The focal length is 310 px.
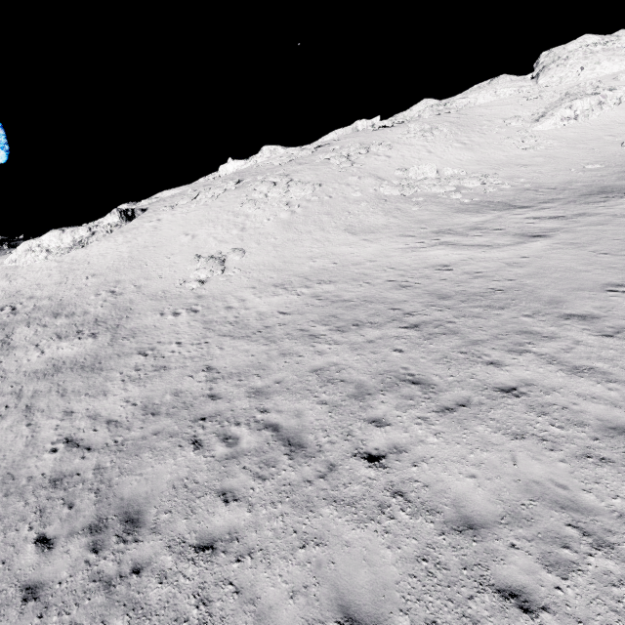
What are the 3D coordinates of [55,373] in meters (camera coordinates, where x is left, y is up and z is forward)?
(12.36, -2.93, 15.02)

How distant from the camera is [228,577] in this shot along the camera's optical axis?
587cm

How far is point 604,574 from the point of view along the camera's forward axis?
4.86 meters

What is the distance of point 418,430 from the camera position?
7902 mm

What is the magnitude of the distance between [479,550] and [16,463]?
13393 millimetres

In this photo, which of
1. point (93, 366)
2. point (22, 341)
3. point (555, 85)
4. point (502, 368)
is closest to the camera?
point (502, 368)

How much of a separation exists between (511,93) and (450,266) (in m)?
48.9

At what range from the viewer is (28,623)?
5.87 metres

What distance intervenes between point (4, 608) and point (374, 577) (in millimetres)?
7339

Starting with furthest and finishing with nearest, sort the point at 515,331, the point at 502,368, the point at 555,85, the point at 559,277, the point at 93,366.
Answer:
the point at 555,85, the point at 93,366, the point at 559,277, the point at 515,331, the point at 502,368

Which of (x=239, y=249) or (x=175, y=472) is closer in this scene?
(x=175, y=472)

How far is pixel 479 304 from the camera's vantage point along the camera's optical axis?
1242 cm

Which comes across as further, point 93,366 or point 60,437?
point 93,366

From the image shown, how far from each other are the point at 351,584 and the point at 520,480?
3.89 meters

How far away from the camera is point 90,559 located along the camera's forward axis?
6.75 meters

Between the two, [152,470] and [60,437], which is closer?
[152,470]

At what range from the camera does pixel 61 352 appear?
16812 millimetres

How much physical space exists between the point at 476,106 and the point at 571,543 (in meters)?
56.8

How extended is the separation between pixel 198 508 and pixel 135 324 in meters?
13.8

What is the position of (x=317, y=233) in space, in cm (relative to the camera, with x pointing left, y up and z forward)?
(-41, 606, 2408)

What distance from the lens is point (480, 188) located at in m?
26.3

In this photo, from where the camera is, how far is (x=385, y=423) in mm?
8312

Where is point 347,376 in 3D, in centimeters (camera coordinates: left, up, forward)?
(-115, -212, 1038)
